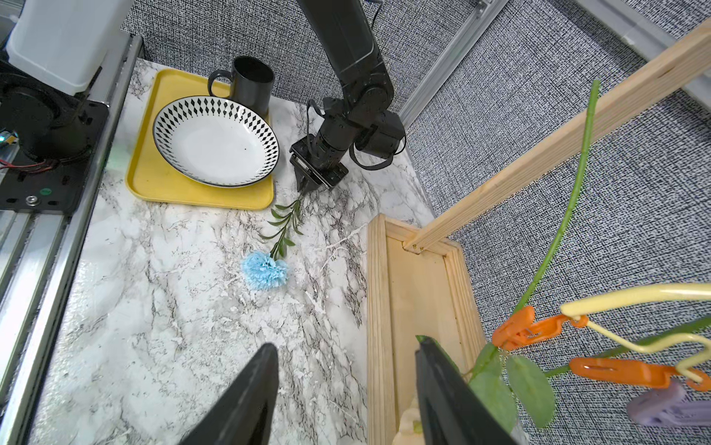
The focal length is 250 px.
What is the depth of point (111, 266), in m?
0.33
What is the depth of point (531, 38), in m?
0.57
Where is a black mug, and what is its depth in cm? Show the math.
Pixel: (250, 76)
Edge pixels: (235, 101), (253, 57)
Span in the image = √((253 − 235)² + (101 − 57)²) = 48 px
True span ≈ 9.8 cm
Distance from the camera = focal length × true span / span in the image = 250 × 9.8 / 48 = 51.0 cm
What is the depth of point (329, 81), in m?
0.73
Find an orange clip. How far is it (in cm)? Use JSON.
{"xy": [517, 336], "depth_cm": 21.8}
